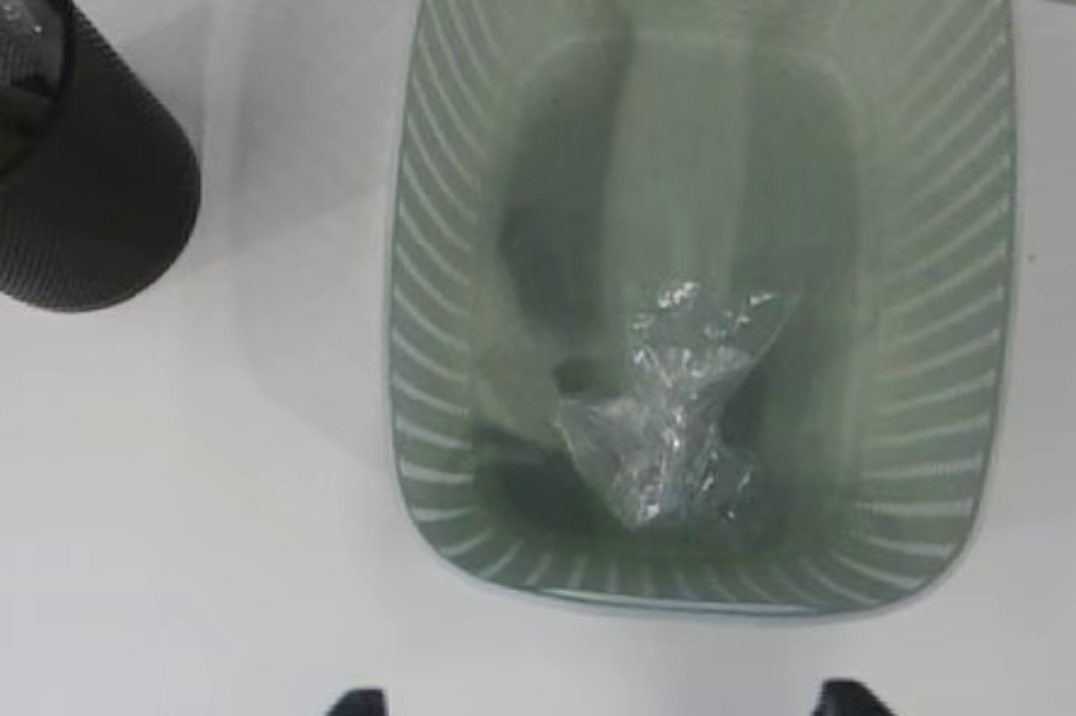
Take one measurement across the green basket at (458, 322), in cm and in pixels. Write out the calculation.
Actual span ~ 15.6 cm
Opposite edges: (390, 275), (1011, 275)
Span in pixels = 1011 - 390 = 621 px
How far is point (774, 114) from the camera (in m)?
0.389
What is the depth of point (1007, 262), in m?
0.295
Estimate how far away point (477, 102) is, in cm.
35.8
